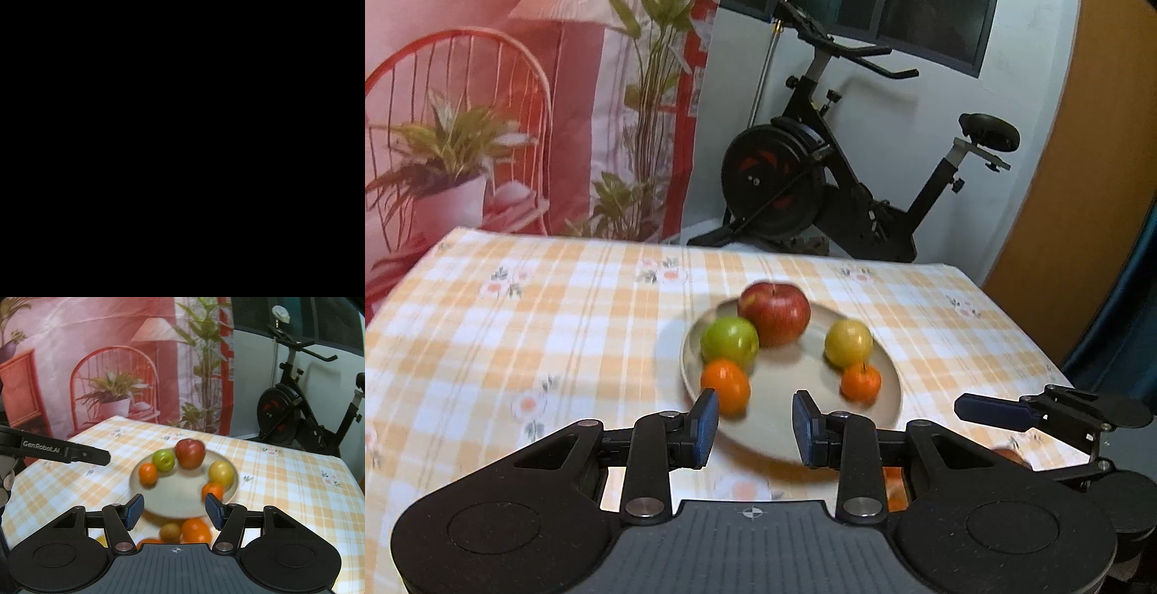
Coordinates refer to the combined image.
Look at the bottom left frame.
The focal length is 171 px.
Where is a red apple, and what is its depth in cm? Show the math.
Pixel: (190, 456)
Opposite edges: (186, 438), (196, 468)
Size in pixels = √((196 - 186)² + (468 - 438)²) = 32 px
True size ≈ 6.1 cm
Distance from the camera = focal length · true size / size in pixels = 171 · 6.1 / 32 = 32.6 cm
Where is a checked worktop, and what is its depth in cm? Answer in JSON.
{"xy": [285, 480], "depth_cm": 29.8}
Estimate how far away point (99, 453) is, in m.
0.176
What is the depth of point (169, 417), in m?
0.878
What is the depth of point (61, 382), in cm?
54.2
